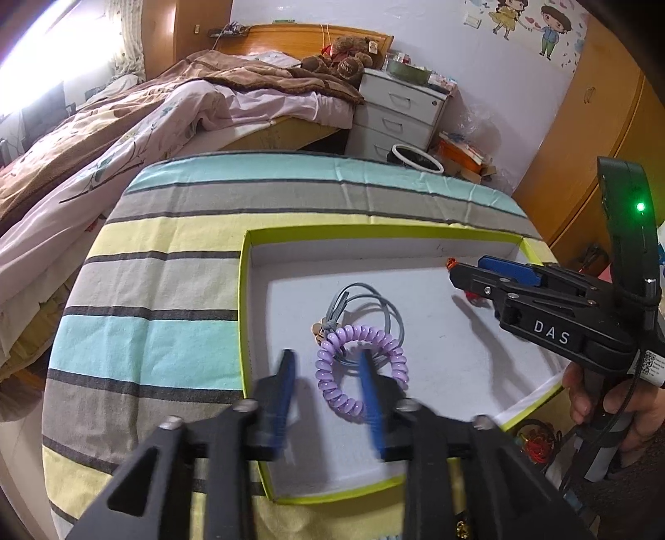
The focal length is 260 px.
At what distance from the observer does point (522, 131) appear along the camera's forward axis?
951 mm

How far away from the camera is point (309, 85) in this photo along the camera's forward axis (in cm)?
77.5

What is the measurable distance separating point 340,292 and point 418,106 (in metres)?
1.14

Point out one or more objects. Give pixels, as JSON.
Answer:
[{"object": "purple coil bracelet", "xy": [325, 365]}, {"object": "grey cord necklace", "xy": [374, 305]}]

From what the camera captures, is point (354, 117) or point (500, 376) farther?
point (354, 117)

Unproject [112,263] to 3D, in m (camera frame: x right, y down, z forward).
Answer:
(-0.176, -0.022, 0.150)

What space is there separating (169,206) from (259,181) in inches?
3.68

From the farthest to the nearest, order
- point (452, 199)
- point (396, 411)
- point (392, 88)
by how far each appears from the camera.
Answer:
1. point (392, 88)
2. point (452, 199)
3. point (396, 411)

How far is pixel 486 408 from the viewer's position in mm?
138

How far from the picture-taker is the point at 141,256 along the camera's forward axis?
0.524ft

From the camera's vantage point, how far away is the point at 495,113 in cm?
97.0

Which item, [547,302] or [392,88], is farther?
[392,88]

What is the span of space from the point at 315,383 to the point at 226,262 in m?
0.10

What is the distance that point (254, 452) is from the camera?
6.6cm

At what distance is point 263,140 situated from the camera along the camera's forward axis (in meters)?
0.69

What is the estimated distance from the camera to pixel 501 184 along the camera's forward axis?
125.6 cm

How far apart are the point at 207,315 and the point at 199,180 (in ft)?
0.54

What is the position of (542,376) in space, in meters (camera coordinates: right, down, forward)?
(0.189, 0.076, 0.159)
